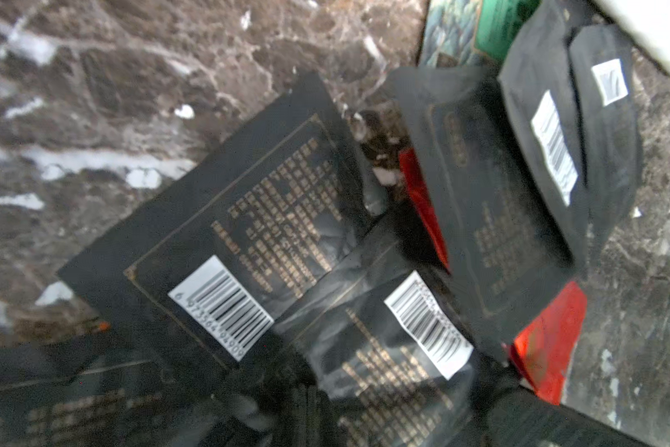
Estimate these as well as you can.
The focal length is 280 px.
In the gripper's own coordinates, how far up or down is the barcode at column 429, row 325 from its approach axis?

2.2 cm up

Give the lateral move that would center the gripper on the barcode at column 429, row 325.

4.0 cm right

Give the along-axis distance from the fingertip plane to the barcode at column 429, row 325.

1.1 cm

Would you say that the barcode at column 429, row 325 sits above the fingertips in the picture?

yes

